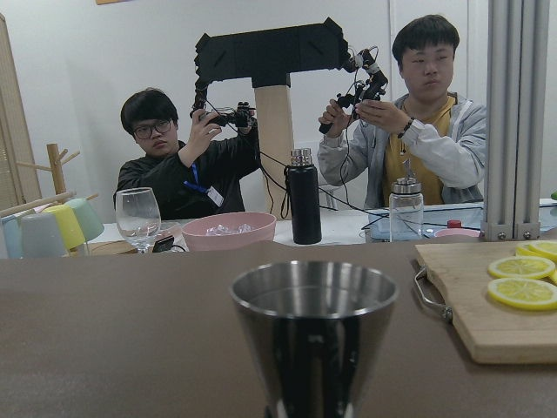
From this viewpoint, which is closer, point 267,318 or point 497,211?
point 267,318

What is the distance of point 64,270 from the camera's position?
606 mm

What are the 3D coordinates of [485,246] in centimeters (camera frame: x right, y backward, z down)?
(25.2, -49.5, 4.4)

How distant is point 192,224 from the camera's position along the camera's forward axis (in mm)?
877

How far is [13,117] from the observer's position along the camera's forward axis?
1.889 m

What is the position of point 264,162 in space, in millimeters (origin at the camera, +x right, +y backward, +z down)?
(-44, -1193, -144)

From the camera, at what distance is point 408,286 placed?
445 mm

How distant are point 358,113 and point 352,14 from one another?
1.336m

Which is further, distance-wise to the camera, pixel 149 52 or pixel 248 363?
pixel 149 52

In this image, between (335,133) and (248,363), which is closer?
(248,363)

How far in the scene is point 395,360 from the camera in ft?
1.034

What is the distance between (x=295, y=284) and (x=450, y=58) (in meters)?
1.306

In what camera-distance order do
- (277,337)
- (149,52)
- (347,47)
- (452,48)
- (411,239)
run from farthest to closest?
(149,52) > (452,48) > (347,47) > (411,239) > (277,337)

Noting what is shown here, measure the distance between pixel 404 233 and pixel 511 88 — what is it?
320 millimetres

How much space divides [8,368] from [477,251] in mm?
498

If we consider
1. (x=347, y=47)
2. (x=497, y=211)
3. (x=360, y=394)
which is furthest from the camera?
(x=347, y=47)

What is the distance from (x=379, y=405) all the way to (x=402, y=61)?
128.3 centimetres

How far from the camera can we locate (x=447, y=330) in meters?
0.350

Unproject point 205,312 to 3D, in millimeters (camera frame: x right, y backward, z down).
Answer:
(-77, -427, 106)

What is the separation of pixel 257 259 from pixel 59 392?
30.7 cm

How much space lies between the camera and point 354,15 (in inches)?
89.34

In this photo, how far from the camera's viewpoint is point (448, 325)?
0.359 metres

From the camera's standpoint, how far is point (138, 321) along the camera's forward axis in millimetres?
420
